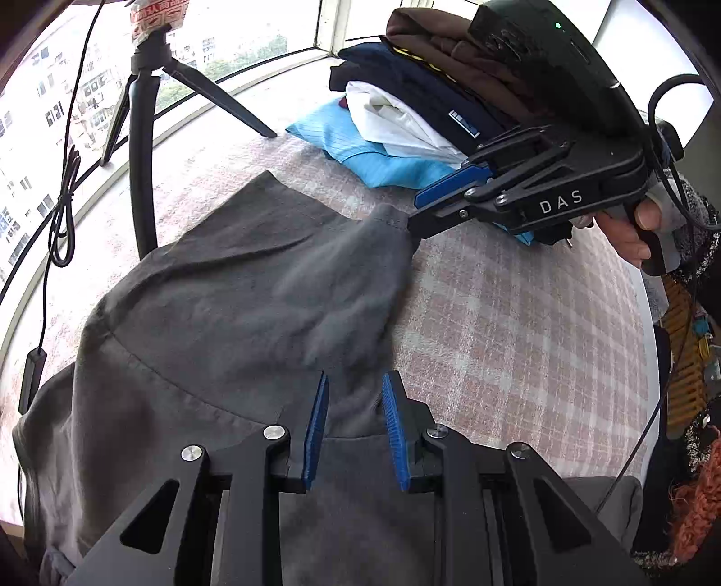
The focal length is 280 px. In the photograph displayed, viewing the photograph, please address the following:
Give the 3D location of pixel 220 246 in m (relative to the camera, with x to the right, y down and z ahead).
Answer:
(-0.102, -0.044, 0.188)

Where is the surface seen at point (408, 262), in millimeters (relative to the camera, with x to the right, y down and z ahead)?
(39, -33, 203)

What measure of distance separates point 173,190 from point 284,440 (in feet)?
0.91

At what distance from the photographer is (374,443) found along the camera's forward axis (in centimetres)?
14.7

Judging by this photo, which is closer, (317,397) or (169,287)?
(317,397)

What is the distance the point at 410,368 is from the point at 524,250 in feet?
0.58

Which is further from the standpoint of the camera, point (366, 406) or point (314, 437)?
point (366, 406)

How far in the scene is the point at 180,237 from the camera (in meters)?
0.20

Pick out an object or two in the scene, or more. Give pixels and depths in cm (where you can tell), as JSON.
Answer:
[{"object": "hanging cable", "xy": [63, 216]}, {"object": "dark grey T-shirt", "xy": [216, 289], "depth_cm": 17.5}, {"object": "pink checked cloth", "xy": [517, 343], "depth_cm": 19.0}, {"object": "black tripod", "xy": [145, 134]}]

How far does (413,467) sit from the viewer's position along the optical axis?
66mm

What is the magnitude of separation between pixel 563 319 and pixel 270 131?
14.58 inches

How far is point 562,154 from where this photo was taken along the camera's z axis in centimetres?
9.4

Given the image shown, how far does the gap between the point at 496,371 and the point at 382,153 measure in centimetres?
20.0

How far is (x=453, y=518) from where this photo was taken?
4.4 cm

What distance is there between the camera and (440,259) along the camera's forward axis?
0.694ft

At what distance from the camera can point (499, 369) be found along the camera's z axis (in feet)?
0.58

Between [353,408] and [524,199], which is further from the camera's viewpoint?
[353,408]

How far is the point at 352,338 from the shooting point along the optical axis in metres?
0.17
